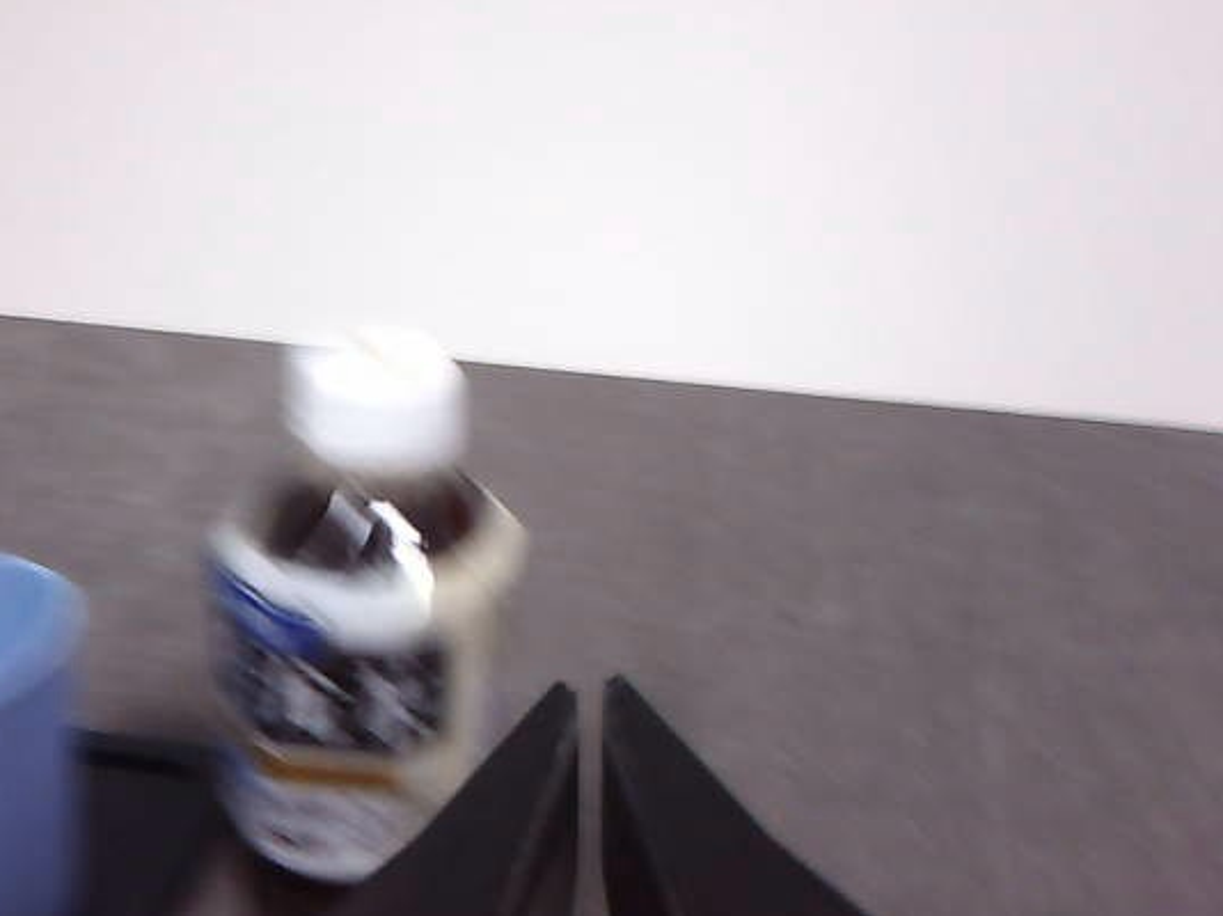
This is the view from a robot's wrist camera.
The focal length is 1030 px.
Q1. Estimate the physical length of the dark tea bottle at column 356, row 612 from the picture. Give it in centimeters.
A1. 11.5 cm

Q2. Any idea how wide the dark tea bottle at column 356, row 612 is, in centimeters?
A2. 5.8 cm

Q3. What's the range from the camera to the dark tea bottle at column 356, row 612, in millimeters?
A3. 193 mm

